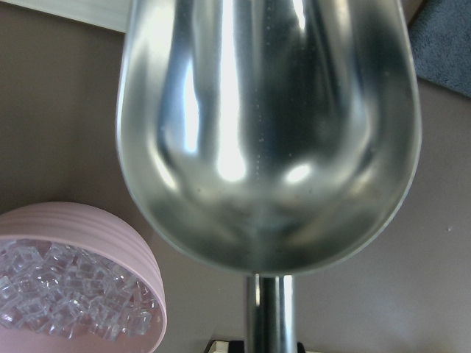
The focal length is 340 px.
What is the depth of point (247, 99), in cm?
16.3
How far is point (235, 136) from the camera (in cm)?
15.8
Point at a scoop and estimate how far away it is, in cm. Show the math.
Location: (269, 133)
Edge pixels: (124, 176), (413, 176)
Span in pixels = 413 − 124 = 289 px
True span ≈ 13.6 cm
Depth = focal length × true span / span in pixels = 340 × 13.6 / 289 = 16.0 cm
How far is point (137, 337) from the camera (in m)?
0.35
